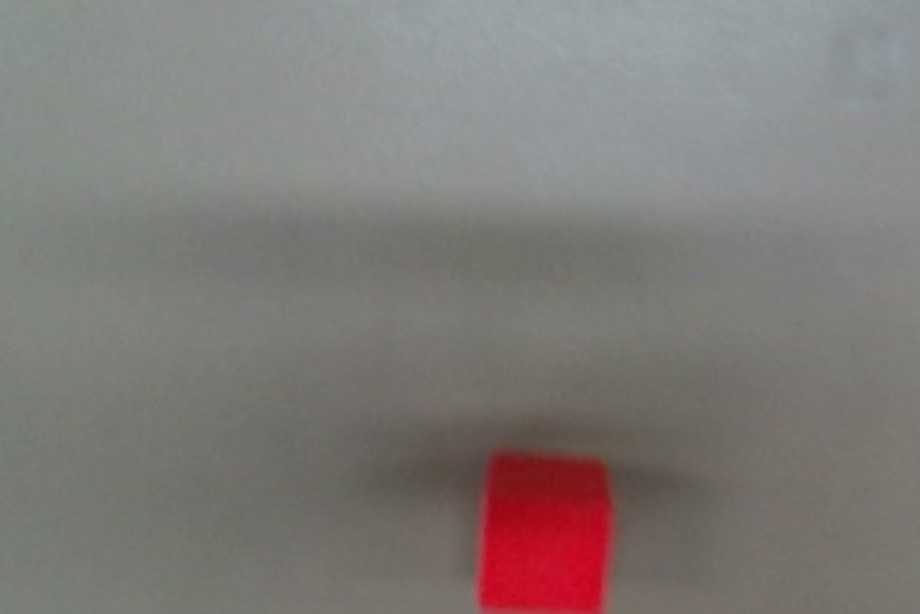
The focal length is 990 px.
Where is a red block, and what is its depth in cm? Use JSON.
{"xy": [546, 515], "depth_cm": 37.4}
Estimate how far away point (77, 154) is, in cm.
38.5
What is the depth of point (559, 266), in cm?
40.0
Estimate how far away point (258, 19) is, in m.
0.376
